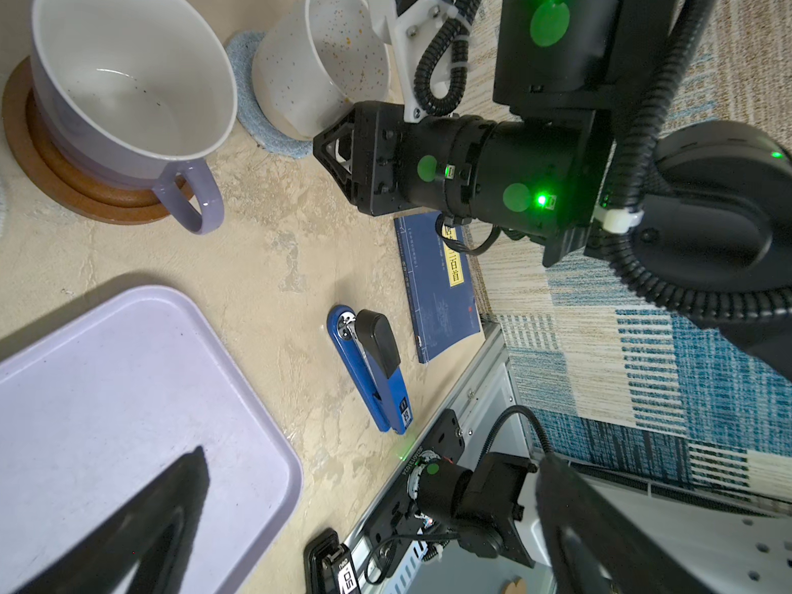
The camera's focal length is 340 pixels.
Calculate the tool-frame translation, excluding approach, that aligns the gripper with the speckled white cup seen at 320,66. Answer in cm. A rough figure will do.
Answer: Go 4 centimeters left and 11 centimeters up.
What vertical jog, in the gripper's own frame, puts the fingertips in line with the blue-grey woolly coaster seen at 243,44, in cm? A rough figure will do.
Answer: You'd move 13 centimeters up.
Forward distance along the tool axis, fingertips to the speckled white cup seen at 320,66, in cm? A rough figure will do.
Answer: 22 centimeters in the pointing direction.
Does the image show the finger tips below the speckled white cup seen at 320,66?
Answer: Yes.
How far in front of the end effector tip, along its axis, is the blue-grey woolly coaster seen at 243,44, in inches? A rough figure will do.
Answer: Roughly 11 inches.
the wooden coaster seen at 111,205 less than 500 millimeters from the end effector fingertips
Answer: yes
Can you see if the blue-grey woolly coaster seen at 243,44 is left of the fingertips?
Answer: yes
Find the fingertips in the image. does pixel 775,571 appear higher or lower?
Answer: Pixel 775,571 is lower in the image.
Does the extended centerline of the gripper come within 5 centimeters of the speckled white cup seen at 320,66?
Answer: no
